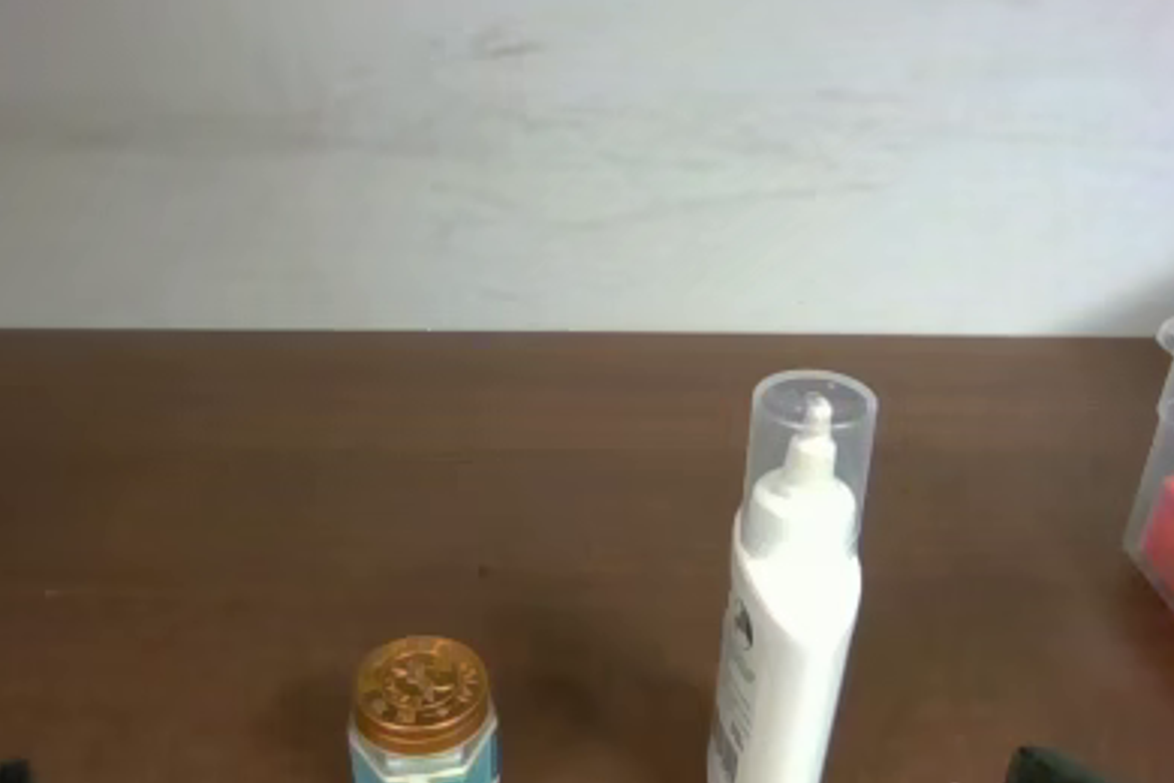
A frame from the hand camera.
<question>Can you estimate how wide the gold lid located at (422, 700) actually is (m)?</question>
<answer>0.037 m</answer>
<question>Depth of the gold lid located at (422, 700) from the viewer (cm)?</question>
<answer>27.4 cm</answer>
